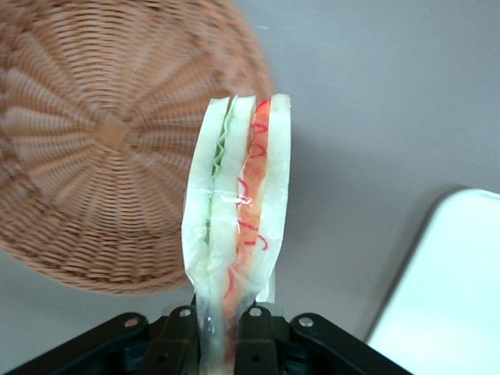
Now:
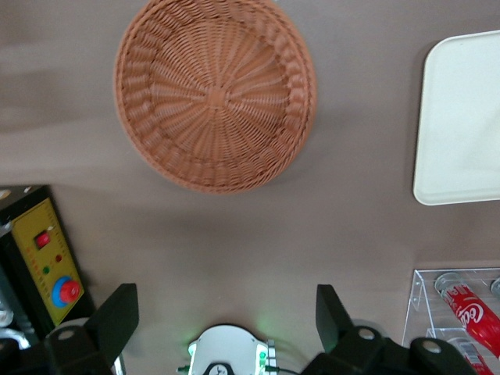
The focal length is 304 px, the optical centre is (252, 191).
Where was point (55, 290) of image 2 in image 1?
out of view
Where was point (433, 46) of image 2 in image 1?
[454, 189]
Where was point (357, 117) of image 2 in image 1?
[318, 241]
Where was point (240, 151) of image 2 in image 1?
[128, 226]
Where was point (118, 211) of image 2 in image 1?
out of view
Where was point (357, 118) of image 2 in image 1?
[318, 242]
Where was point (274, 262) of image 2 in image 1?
out of view
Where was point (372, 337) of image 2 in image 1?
on the gripper
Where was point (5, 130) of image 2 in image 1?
out of view
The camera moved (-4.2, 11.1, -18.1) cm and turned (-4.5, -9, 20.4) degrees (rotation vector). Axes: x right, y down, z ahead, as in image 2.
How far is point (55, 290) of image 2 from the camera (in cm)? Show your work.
Same point in image 1: out of view, so can't triangulate
Depth ≈ 56.8 cm
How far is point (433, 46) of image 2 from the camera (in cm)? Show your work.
Same point in image 1: (454, 189)
Lens distortion: small
With the camera's turn undone = (454, 189) rotated by (4.5, 9, -20.4) degrees = (514, 74)
Disparity in x = 514 − 433 = 81 px
Pixels from centre = 514 − 252 = 262 px
Depth = (focal length × move right − pixels from centre × move ahead) ÷ disparity = (304 × (-4.2) − 262 × (-18.1)) ÷ 81 = (-1276.8 − (-4742.2)) ÷ 81 = 3465.4 ÷ 81 = 42.8 cm
